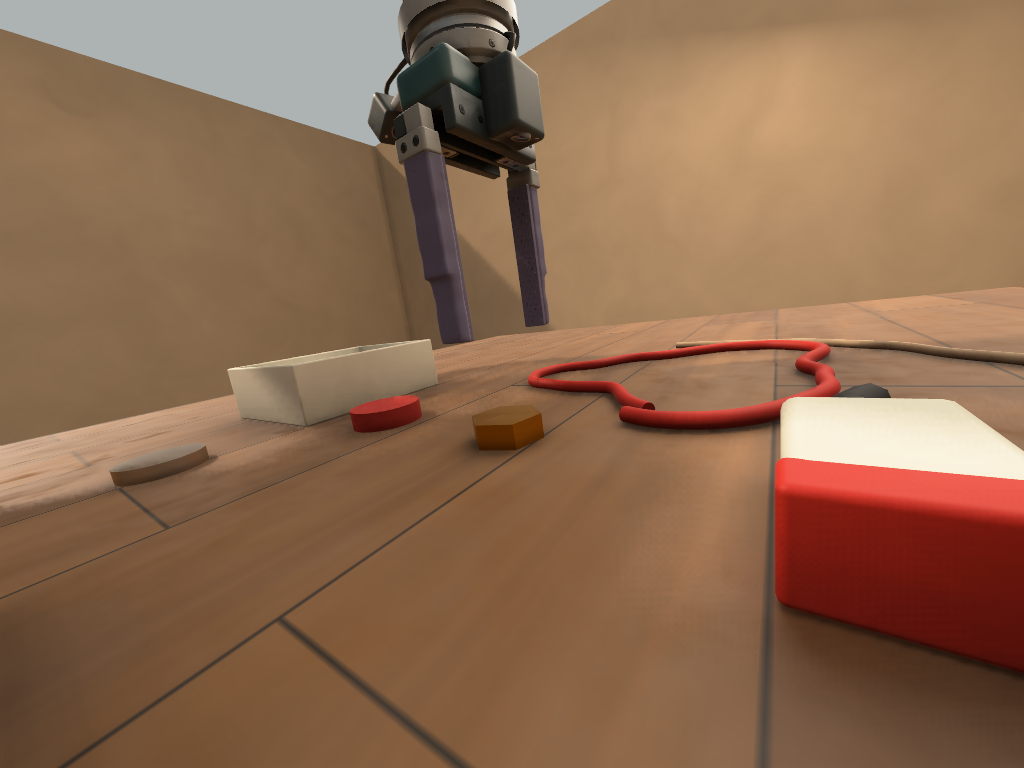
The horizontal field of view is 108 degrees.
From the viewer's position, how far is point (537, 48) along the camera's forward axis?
7.022 ft

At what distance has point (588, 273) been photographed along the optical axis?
2.28 m

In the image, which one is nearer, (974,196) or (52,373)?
(974,196)

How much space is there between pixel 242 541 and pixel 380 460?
0.207 feet

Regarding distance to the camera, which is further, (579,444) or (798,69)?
(798,69)

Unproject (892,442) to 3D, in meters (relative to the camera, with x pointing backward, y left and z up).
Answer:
(-0.073, -0.074, -0.011)

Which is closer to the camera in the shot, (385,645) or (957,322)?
(385,645)

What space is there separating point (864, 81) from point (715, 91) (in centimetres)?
54.2

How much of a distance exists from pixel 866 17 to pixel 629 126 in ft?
3.00

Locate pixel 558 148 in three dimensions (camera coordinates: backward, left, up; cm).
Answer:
(-220.5, -27.5, 139.2)

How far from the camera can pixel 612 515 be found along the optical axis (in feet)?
0.35

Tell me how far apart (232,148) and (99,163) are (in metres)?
0.65

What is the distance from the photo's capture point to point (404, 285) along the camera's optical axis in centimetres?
322.7

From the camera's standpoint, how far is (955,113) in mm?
1363

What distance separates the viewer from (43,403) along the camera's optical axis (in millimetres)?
1673

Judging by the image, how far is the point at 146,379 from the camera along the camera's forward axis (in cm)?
194.5

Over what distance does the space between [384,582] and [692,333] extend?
49.0 centimetres

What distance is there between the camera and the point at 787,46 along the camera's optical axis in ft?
5.14

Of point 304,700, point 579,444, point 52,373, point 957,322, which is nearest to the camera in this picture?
point 304,700

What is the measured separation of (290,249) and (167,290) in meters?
0.74

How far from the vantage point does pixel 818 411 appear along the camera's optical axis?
0.09m

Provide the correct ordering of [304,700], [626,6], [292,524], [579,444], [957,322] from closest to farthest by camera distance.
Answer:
[304,700], [292,524], [579,444], [957,322], [626,6]

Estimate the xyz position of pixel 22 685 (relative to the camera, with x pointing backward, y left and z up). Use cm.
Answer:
(-7.5, 9.9, -6.1)
